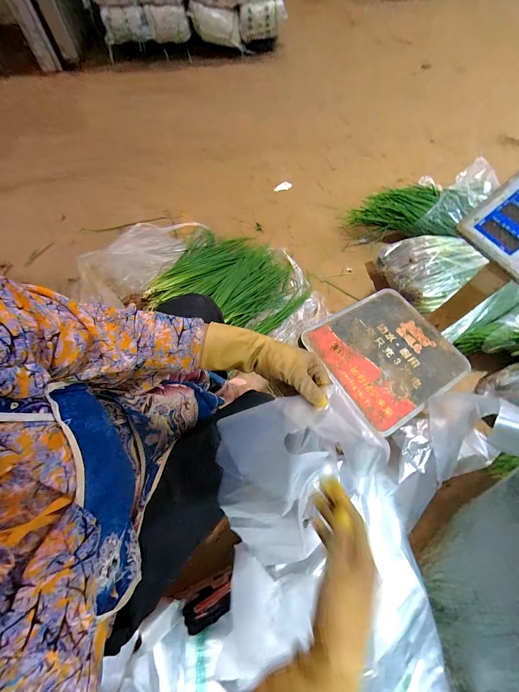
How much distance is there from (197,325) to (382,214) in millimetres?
976

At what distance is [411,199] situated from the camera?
995mm

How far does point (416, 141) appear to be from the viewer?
1402mm

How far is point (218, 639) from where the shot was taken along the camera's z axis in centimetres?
52.9

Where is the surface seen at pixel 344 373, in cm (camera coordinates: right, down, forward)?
(19.6, 6.3, 61.9)

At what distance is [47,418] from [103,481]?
7.8 centimetres

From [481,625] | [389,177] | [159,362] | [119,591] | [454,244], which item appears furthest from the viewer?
[389,177]

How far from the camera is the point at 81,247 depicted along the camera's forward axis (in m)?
1.35

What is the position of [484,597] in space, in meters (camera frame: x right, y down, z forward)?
(0.365, 0.408, 0.435)

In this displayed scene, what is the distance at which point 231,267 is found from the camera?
1042 mm

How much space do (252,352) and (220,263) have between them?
2.594ft

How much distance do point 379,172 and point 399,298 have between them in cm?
95.1

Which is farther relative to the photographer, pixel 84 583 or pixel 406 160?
pixel 406 160

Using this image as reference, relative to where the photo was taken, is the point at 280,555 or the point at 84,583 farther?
the point at 280,555

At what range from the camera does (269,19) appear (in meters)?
1.62

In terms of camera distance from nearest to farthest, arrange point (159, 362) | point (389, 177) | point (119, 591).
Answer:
point (119, 591), point (159, 362), point (389, 177)

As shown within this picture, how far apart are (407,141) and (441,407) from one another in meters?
1.50

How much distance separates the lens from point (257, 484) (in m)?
0.34

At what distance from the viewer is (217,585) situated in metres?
0.55

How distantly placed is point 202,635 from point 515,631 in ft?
1.73

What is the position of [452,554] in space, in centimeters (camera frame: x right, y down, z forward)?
(37.7, 40.7, 52.5)

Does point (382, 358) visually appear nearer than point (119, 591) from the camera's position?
No

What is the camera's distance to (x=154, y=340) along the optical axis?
1.090ft
